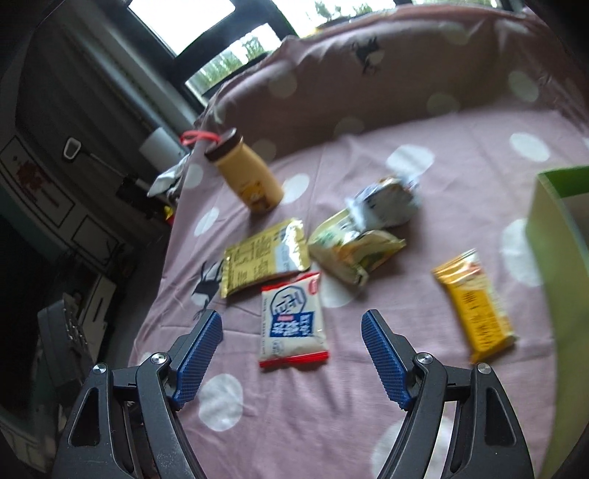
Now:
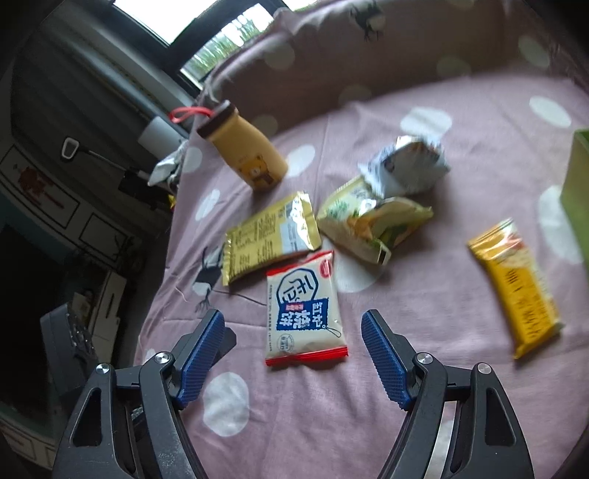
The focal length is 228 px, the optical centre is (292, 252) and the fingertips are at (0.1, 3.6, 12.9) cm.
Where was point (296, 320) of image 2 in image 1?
[287, 329]
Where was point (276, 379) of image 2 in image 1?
[267, 379]
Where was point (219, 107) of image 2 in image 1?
[226, 135]
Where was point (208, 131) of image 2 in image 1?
[215, 157]
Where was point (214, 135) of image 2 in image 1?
[220, 160]
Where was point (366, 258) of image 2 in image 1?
[347, 280]
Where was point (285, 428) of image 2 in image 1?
[274, 421]
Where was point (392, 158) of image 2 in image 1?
[374, 197]
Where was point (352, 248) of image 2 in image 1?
[336, 271]
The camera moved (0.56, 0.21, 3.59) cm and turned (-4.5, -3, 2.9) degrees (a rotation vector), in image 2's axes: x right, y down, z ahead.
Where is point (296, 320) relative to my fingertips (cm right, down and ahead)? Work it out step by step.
Match in image 1: (287, 329)
Lens distortion: too large to triangulate
Estimated depth ≈ 17.3 cm
Right of the camera ≈ 0.3 cm
Down from the camera ≈ 5.4 cm
From the fingertips = (right, down, depth) - fingertips = (0.3, 5.4, 17.3) - (0.1, 3.6, 12.9) = (0.2, 1.8, 4.4) cm
Would the fingertips close on that exact spot? no
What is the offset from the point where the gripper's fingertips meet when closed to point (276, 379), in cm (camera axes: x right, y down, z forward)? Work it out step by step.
Match in image 1: (267, 379)
Lens distortion: too large to triangulate
Estimated depth ≈ 16.5 cm
Right of the camera ≈ -1.3 cm
Down from the camera ≈ 10.4 cm
From the fingertips = (right, down, depth) - fingertips = (-1.3, 10.4, 16.5) - (0.1, 3.6, 12.9) = (-1.4, 6.8, 3.6) cm
Would the fingertips close on that exact spot? no
